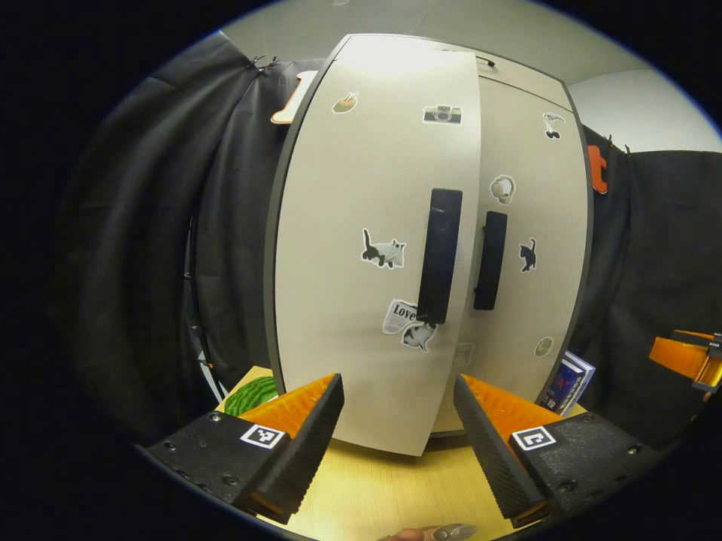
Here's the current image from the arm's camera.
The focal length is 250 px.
Taking depth into account, the point at (213,190) and the point at (605,285) are 1237 millimetres apart.
From the viewpoint of this photo, the point at (356,237) is 228 millimetres away.
When the point at (229,263) and the point at (421,213) are compared by distance to the camera, the closer is the point at (421,213).
Of the point at (213,190) and the point at (529,180), the lower depth value goes to the point at (529,180).
Out of the point at (605,285) and the point at (270,417), closest to the camera is the point at (270,417).
